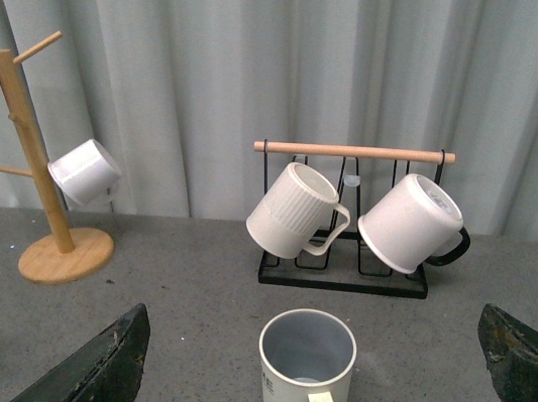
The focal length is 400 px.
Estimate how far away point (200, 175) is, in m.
0.664
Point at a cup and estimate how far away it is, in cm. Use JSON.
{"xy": [307, 346], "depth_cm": 39.1}
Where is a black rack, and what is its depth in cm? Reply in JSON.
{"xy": [349, 267], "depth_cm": 57.3}
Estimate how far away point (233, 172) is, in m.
0.645
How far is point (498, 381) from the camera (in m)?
0.091
